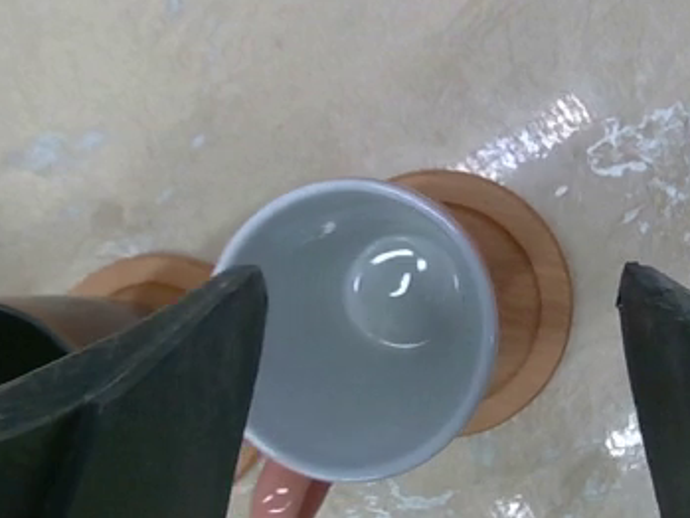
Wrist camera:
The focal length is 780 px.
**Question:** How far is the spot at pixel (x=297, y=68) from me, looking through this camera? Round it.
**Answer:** Roughly 28 cm

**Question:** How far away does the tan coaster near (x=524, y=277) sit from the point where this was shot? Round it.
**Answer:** Roughly 26 cm

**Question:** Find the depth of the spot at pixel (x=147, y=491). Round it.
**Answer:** Roughly 10 cm

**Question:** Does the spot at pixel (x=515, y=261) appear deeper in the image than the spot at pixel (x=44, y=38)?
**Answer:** No

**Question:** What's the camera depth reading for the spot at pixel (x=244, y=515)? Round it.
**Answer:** Roughly 29 cm

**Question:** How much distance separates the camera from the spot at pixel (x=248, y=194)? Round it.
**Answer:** Roughly 28 cm

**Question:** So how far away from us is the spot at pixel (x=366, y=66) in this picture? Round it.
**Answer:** Roughly 27 cm

